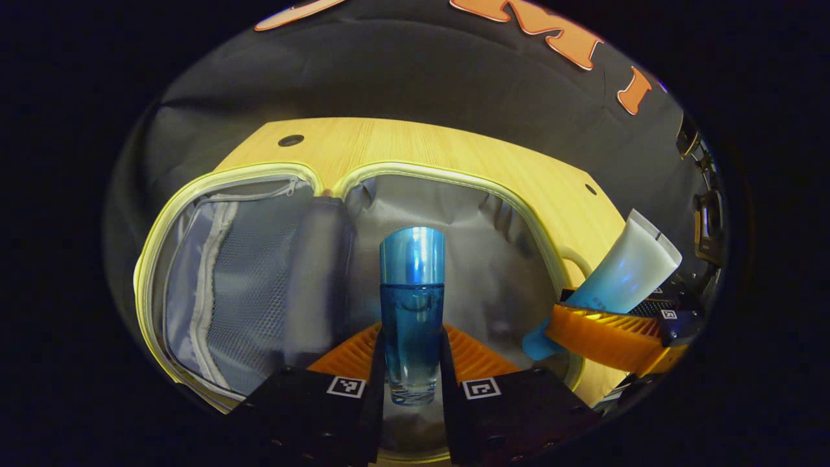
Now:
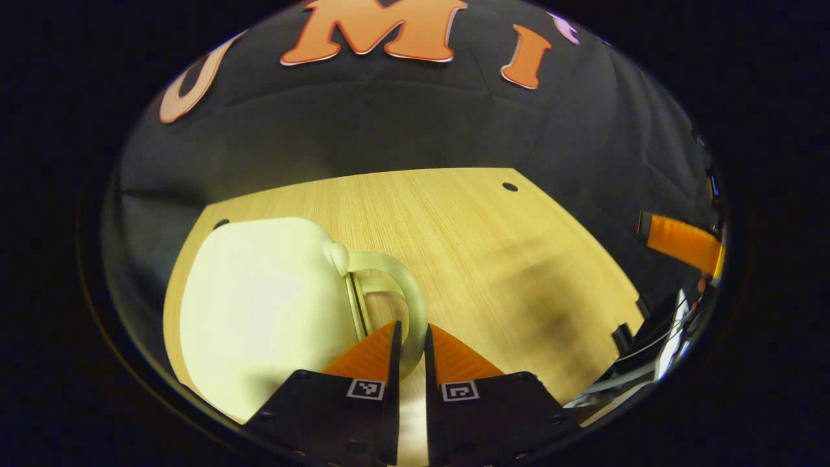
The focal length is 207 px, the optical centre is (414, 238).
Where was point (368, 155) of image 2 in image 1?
[485, 115]
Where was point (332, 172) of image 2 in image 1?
[441, 119]
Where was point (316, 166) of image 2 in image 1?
[429, 106]
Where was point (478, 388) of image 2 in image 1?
on the gripper
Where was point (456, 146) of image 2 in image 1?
[558, 137]
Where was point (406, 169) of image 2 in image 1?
[509, 141]
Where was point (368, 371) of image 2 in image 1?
on the gripper
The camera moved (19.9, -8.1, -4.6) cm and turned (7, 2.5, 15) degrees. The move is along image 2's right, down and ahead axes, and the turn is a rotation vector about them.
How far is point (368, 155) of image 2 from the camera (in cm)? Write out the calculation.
Same point in image 1: (485, 115)
Lens distortion: too large to triangulate
Estimated depth: about 52.0 cm
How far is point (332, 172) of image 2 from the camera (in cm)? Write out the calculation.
Same point in image 1: (441, 119)
Lens distortion: too large to triangulate
Estimated depth: about 53.1 cm
